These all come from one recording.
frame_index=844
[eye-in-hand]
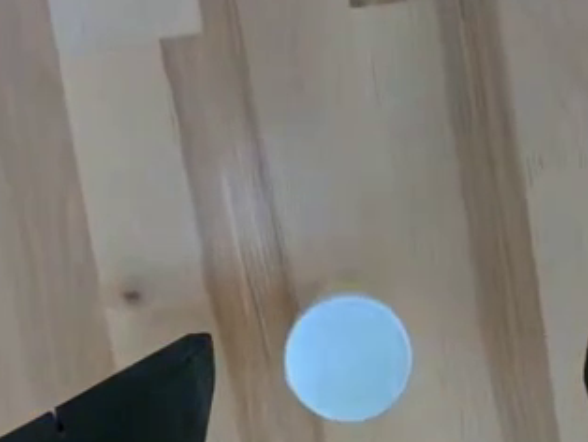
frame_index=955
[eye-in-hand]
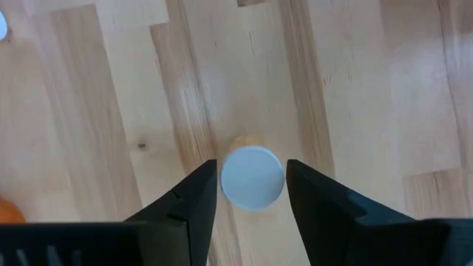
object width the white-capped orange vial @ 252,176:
2.7 centimetres
